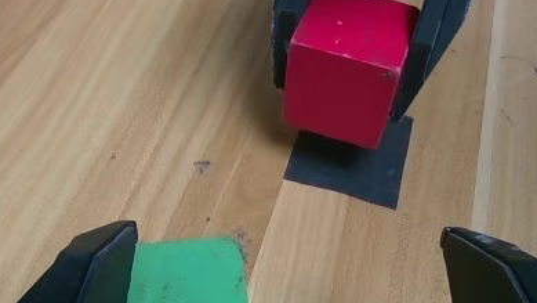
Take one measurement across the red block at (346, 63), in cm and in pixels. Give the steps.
Actual size ≈ 3.8 cm
Edge pixels: (290, 48), (399, 79)
Size in pixels = √((399 − 290)² + (79 − 48)²) = 113 px
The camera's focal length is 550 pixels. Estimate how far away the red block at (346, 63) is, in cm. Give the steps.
Depth = focal length × actual size ÷ size in pixels = 550 × 3.8 ÷ 113 = 18.5 cm
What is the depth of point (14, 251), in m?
0.21
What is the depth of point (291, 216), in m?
0.22
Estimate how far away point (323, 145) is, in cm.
24.2
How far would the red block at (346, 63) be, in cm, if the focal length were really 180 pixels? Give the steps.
Depth = focal length × actual size ÷ size in pixels = 180 × 3.8 ÷ 113 = 6.1 cm
